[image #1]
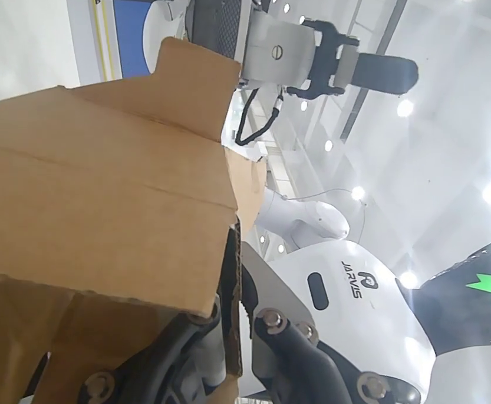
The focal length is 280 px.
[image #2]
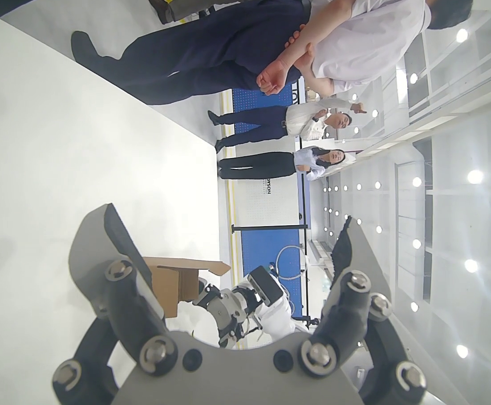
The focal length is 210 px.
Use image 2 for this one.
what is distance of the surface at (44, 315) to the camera 8.4 inches
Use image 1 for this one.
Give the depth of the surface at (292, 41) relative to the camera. 8.1 inches
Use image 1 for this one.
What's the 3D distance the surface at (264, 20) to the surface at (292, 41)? 1.0 inches
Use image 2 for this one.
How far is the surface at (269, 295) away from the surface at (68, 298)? 11.5 inches
